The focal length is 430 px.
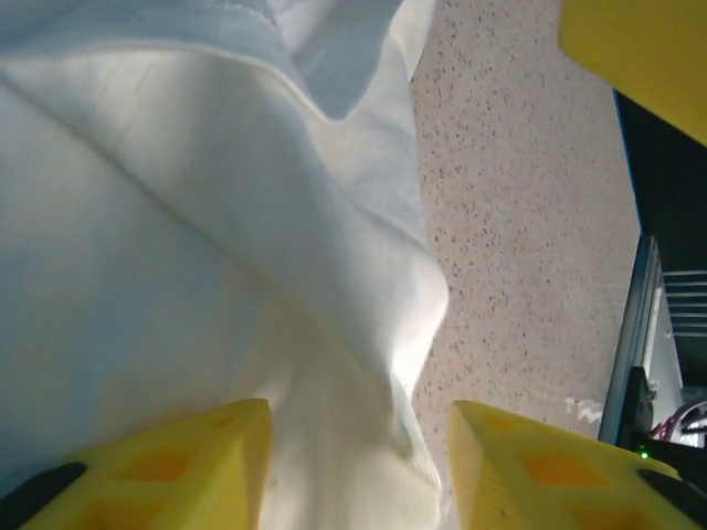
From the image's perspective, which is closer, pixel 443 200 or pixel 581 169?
pixel 443 200

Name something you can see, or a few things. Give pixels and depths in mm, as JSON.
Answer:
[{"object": "shirt", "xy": [199, 221], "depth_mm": 99}]

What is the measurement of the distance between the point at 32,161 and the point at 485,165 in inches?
7.25

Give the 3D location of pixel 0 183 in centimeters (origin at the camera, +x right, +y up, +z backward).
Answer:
(-6.1, 1.4, -7.3)

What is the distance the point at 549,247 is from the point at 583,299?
7.6cm

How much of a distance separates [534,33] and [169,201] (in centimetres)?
27.4

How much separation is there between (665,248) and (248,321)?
2.042ft

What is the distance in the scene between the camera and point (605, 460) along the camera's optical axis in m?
0.066

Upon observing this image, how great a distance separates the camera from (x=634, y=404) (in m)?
0.382

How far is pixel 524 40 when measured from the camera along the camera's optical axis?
0.853ft

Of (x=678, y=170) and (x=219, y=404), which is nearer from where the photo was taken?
(x=219, y=404)

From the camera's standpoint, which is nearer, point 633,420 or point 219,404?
point 219,404

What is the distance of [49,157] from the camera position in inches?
3.08

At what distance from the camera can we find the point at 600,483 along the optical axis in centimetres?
6.1

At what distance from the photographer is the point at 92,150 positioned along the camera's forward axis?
84mm

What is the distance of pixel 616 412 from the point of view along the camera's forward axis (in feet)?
1.189

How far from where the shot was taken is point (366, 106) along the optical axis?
13.9 cm

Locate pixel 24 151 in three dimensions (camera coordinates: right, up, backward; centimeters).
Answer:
(-5.8, 2.0, -7.6)
